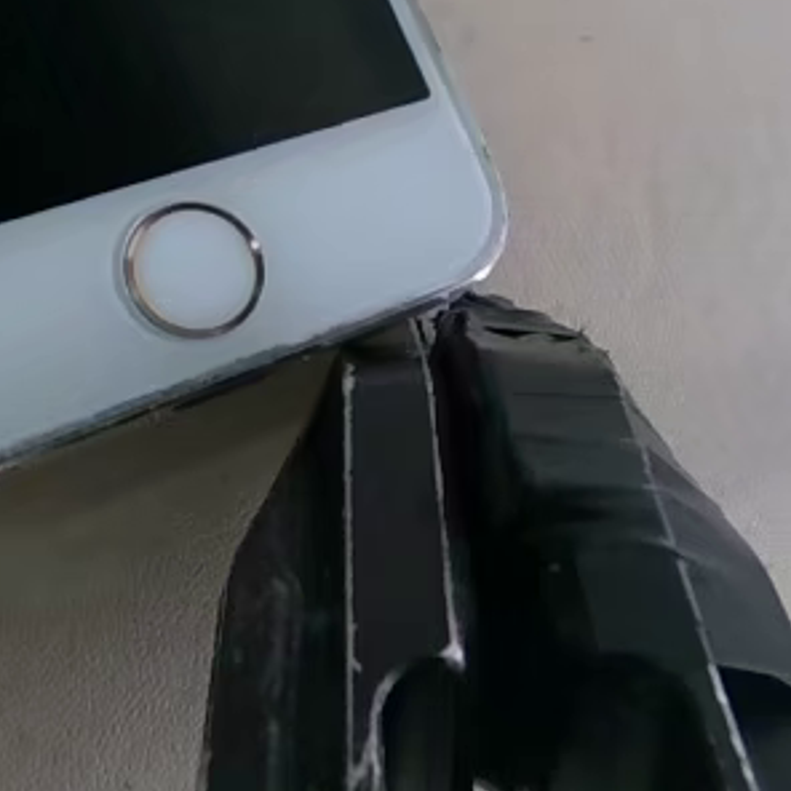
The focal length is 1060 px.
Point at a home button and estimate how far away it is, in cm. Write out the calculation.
Pixel: (191, 268)
Opposite edges: (121, 271), (263, 271)
Size in pixels = 263 − 121 = 142 px
Physical size ≈ 1.2 cm
Distance from the camera = focal length × physical size ÷ size in pixels = 1060 × 1.2 ÷ 142 = 9.0 cm
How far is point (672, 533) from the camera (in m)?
0.063
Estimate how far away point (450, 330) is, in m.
0.084
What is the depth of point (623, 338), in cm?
11.7
